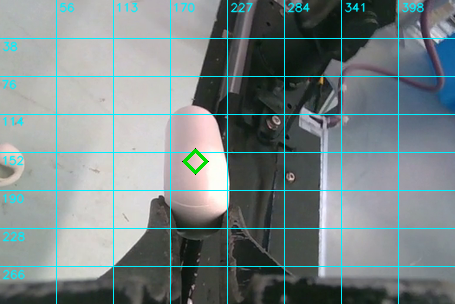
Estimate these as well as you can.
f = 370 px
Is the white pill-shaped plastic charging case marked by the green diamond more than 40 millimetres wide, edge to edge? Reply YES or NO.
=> NO
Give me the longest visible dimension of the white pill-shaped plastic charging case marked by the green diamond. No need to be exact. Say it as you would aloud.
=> Fifty-one millimetres
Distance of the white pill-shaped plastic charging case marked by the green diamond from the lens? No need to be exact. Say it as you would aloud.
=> One hundred thirty-one millimetres
